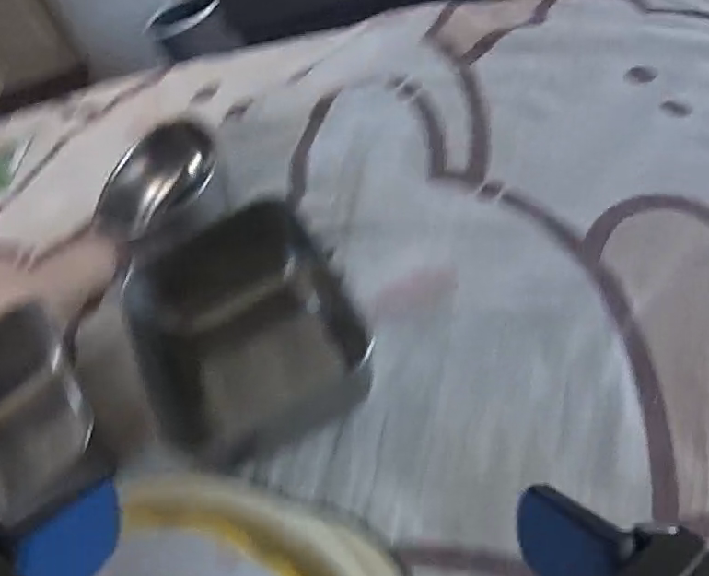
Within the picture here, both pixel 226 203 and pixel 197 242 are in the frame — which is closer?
pixel 197 242

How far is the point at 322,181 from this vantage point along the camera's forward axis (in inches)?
17.37

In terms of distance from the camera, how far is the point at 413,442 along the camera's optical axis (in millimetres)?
307

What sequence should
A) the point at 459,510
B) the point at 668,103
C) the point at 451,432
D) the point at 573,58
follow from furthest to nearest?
the point at 573,58 > the point at 668,103 > the point at 451,432 > the point at 459,510

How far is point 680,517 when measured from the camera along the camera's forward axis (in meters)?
0.249

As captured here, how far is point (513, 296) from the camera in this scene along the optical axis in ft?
1.127

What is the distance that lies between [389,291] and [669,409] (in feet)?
0.520

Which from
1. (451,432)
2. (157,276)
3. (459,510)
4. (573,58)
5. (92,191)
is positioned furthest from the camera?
(92,191)

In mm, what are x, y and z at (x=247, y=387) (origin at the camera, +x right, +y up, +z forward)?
(-56, -52, 352)

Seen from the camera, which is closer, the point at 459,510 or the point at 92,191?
the point at 459,510

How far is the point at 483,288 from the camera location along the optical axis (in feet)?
1.156

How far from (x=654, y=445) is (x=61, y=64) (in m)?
2.618

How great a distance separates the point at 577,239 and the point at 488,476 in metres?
0.142

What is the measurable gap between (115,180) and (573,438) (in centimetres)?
32.8

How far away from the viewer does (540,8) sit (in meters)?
0.514

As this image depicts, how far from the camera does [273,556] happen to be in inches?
8.69

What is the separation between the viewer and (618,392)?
0.965ft

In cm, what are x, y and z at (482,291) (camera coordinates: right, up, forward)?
(6.6, -0.2, 35.1)

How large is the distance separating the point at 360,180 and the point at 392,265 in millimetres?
79

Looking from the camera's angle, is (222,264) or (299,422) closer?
(299,422)

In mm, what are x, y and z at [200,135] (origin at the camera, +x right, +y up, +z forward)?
(-104, 105, 453)

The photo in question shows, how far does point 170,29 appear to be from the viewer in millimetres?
1961

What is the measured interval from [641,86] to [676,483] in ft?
0.917
